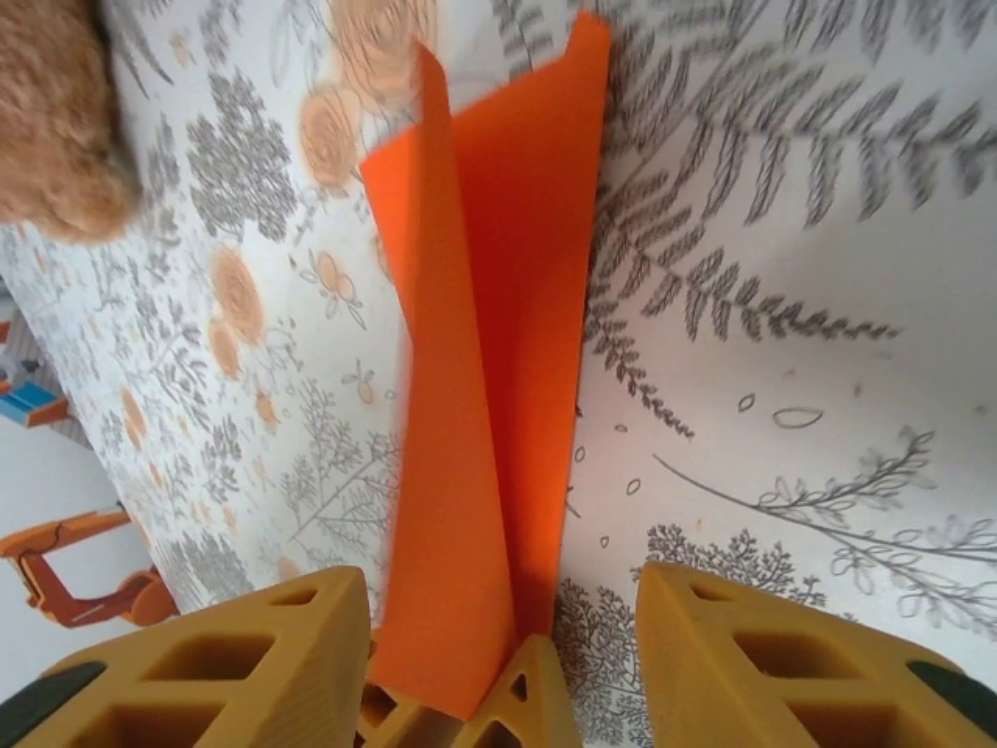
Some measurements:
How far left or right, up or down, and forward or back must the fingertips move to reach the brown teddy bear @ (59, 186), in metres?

Left: 0.188 m; up: 0.029 m; forward: 0.199 m

